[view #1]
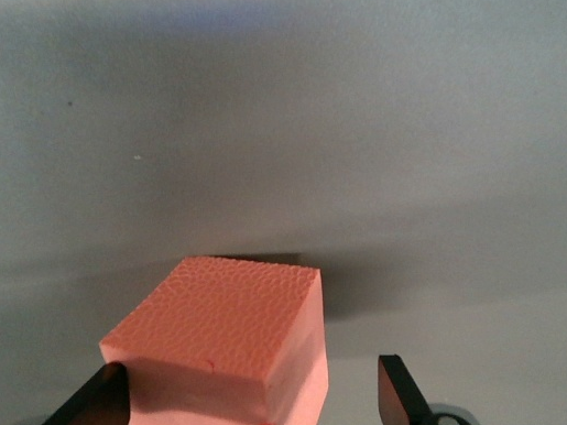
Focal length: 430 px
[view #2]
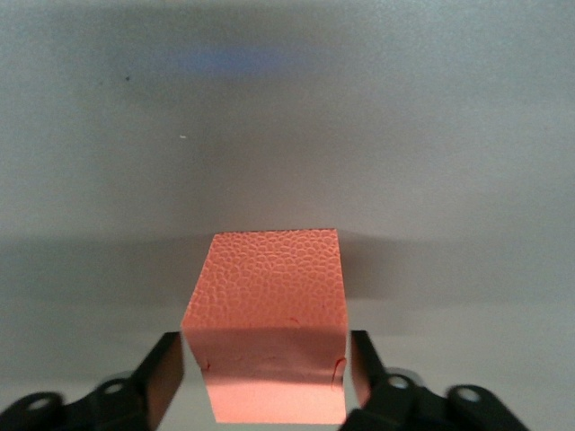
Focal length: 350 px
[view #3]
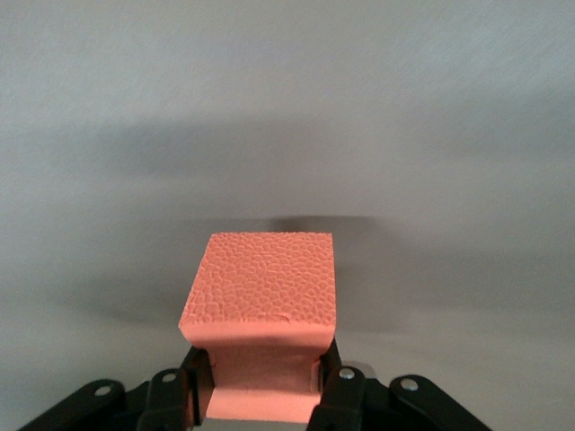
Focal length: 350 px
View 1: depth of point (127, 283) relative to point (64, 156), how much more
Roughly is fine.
3 cm.

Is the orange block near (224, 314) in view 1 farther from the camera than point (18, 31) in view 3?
No.

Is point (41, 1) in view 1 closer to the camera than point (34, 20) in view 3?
Yes.

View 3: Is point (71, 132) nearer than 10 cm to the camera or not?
No.

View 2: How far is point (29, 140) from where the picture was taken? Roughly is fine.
15 cm.

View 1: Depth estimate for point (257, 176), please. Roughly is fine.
16 cm.

